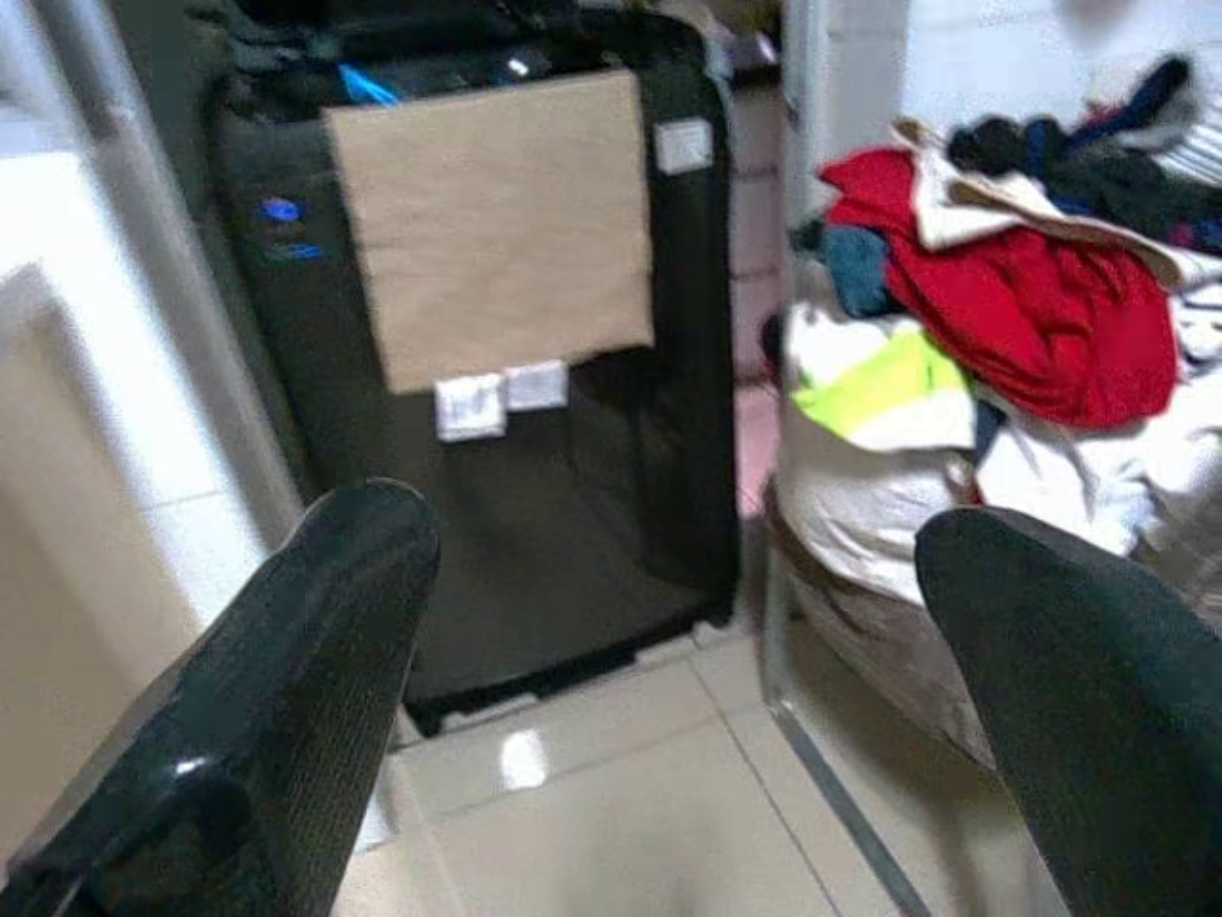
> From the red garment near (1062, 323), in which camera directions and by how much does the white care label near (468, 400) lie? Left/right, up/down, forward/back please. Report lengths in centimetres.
left: 43.5 centimeters / down: 2.1 centimeters / forward: 36.3 centimeters
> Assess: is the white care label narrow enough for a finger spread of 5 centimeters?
no
